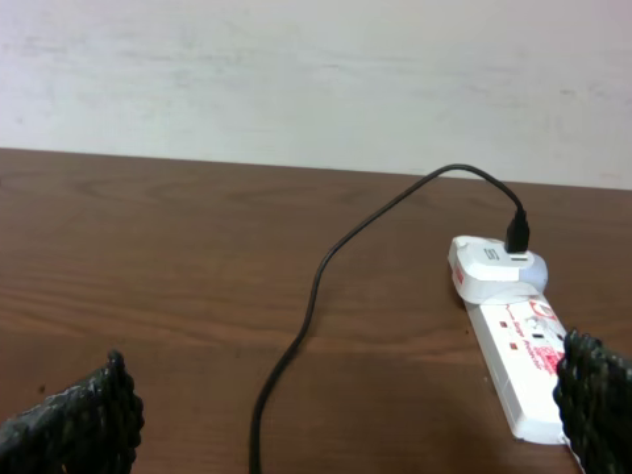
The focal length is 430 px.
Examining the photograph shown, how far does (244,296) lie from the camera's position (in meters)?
0.37

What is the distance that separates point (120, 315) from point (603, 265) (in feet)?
1.50

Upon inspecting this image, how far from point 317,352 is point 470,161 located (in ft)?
1.32

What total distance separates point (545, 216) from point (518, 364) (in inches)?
11.64

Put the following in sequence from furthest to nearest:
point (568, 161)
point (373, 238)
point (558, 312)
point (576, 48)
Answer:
point (568, 161), point (576, 48), point (373, 238), point (558, 312)

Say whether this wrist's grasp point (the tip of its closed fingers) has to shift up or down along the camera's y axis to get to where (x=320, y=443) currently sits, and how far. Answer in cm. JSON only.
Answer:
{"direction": "down", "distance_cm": 8.9}

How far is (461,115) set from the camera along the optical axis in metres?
0.56

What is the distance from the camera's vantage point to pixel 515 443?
255 millimetres

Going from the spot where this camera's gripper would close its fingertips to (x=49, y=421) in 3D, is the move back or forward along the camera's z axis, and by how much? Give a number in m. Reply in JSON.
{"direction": "back", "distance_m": 0.023}

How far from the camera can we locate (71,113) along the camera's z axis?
1.973 feet

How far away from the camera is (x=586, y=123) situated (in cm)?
55.5

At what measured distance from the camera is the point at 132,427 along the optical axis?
94 millimetres

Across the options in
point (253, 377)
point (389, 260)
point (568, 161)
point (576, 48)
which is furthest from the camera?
point (568, 161)

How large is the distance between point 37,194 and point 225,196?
0.22 metres

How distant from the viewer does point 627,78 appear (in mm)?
522

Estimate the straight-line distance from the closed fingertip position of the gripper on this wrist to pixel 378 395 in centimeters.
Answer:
20.6

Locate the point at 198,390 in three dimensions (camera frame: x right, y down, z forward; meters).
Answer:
(-0.077, 0.101, 0.284)

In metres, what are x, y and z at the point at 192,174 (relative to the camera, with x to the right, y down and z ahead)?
(-0.164, -0.084, 0.579)

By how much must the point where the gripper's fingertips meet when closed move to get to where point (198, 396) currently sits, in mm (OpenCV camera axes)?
(-80, 69, 185)

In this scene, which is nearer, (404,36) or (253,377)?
(253,377)

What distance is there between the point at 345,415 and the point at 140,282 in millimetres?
217

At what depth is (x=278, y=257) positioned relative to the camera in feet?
1.38

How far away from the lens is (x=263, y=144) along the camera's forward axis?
0.60 m

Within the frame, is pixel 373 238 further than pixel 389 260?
Yes

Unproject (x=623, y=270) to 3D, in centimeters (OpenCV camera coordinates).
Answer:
(31.1, 3.4, 41.6)

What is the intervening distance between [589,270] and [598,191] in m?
0.23
